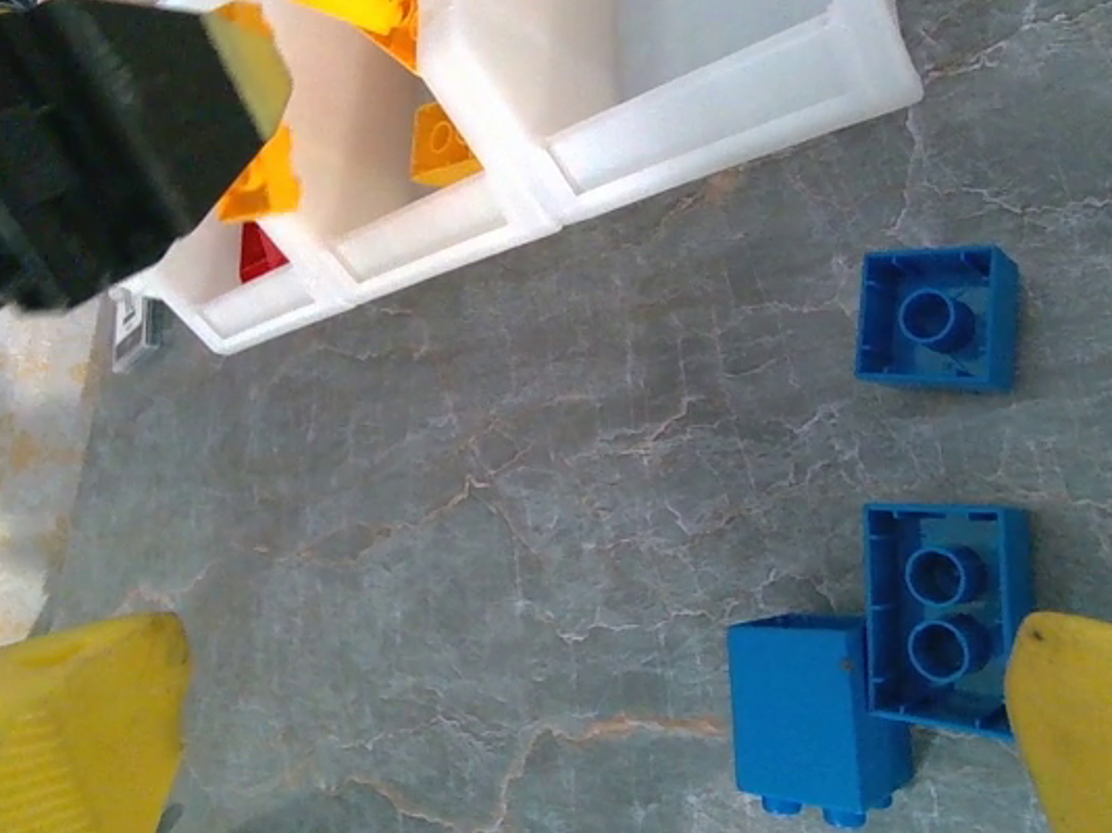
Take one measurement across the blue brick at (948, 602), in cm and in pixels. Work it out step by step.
Physical size ≈ 4.7 cm
Edge pixels: (948, 507), (948, 727)
Size in the image = 727 - 507 = 220 px
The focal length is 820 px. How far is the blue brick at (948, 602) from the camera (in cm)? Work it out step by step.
Depth = focal length × physical size / size in the image = 820 × 4.7 / 220 = 17.5 cm
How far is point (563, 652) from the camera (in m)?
0.277
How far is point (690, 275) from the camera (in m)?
0.267
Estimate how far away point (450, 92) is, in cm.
24.7
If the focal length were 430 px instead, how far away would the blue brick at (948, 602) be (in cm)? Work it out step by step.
Depth = focal length × physical size / size in the image = 430 × 4.7 / 220 = 9.2 cm
